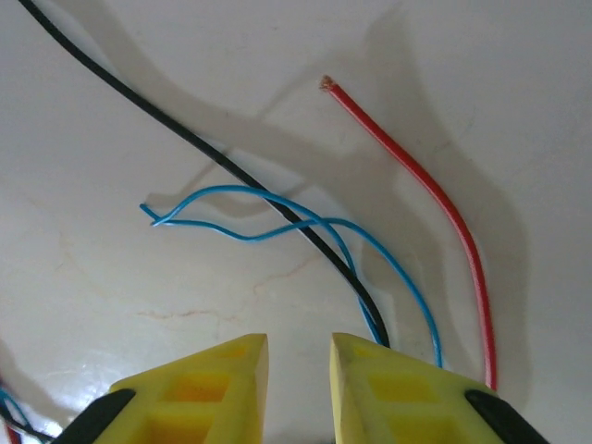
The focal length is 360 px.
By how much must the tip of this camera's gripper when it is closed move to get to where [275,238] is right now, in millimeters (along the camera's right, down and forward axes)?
(-8, -28, 26)

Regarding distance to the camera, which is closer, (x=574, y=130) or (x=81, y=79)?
(x=574, y=130)

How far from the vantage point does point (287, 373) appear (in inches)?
5.23

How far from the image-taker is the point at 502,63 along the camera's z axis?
8.9 centimetres

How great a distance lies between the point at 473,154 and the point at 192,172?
86mm

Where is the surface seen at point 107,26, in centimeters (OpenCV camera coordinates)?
(-6.0, -6.3, 11.7)

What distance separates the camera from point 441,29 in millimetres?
91

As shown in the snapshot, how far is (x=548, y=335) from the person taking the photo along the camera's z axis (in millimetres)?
103

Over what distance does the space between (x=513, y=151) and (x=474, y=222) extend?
0.02m

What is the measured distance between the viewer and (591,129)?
0.289 ft

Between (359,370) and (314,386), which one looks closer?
(359,370)

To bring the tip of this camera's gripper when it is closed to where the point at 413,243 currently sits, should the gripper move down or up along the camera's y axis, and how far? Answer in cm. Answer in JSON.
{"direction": "up", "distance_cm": 2.7}

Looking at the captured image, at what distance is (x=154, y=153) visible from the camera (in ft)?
0.41

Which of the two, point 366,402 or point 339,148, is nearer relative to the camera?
point 366,402

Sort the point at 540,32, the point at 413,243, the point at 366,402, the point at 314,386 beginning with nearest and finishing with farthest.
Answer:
the point at 366,402
the point at 540,32
the point at 413,243
the point at 314,386

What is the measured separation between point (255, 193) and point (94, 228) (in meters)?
0.07

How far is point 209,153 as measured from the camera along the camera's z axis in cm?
11.7

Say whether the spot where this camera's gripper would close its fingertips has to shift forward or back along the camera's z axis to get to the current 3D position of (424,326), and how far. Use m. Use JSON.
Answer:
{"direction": "forward", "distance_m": 0.019}

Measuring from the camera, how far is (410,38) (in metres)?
0.09

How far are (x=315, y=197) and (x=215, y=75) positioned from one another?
48mm

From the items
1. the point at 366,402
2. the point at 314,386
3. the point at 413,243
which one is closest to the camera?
the point at 366,402

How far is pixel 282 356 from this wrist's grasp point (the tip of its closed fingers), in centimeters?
4.1

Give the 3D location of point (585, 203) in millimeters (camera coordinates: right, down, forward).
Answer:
(75, -5, 92)

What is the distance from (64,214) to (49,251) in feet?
0.07

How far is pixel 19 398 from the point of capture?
0.605 feet

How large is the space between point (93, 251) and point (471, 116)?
5.55 inches

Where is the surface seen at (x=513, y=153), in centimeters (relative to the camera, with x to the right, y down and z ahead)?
(5.7, -1.8, 9.4)
